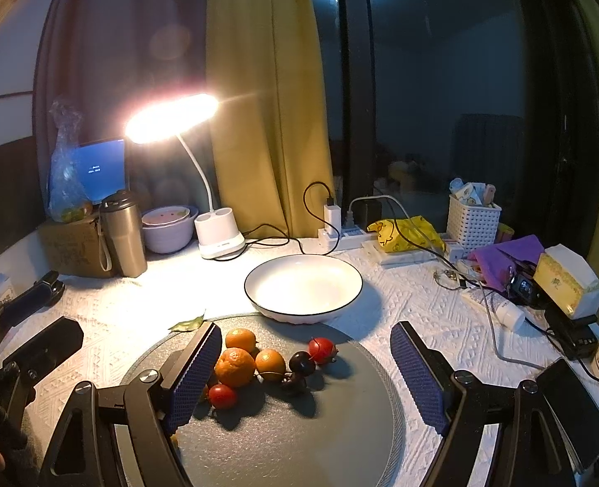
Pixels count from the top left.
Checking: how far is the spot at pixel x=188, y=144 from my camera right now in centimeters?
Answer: Relative to the camera, the spot at pixel x=188, y=144 sits at a depth of 50.3 centimeters.
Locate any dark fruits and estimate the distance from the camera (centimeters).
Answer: x=301, y=363, 24.6 centimeters
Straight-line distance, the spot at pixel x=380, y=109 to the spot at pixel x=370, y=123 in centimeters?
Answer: Measured in 3D, the distance from the spot at pixel x=380, y=109 to the spot at pixel x=370, y=123 is 4.7 centimeters.
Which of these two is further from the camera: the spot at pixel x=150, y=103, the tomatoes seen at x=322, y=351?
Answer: As for the spot at pixel x=150, y=103 and the tomatoes seen at x=322, y=351, the farther away is the spot at pixel x=150, y=103.
